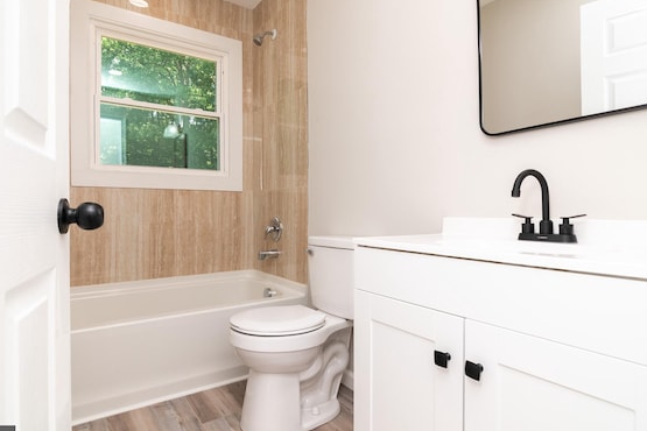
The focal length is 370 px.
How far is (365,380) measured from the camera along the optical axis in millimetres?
1182

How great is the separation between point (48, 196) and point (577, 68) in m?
1.36

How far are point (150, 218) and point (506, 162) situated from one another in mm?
2222

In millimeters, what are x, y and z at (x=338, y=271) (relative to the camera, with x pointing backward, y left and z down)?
(-1800, -72, 274)

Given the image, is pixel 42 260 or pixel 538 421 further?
pixel 538 421

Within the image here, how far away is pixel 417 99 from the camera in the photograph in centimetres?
156

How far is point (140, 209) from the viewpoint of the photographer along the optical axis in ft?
8.12

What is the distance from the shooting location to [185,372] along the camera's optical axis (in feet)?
6.26

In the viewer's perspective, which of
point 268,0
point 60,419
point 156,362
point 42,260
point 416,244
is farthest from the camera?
point 268,0

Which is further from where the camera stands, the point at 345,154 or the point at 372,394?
the point at 345,154

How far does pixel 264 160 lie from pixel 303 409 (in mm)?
1812

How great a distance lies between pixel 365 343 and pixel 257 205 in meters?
1.92

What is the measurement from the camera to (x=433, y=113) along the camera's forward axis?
150 cm

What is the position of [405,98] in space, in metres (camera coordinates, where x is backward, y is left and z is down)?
(-1.62, -0.36, -0.52)

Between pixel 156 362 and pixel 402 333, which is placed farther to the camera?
pixel 156 362

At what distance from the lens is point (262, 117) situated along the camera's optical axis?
9.41 feet

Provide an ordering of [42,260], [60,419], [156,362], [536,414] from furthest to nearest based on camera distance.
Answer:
[156,362]
[536,414]
[60,419]
[42,260]

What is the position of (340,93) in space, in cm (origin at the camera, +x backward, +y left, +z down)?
(-202, -10, -68)

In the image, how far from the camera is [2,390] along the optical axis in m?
0.37

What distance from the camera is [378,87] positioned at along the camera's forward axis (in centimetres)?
176

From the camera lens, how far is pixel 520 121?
1.22m

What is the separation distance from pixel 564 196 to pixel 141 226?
2.40 meters

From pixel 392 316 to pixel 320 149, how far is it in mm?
1348
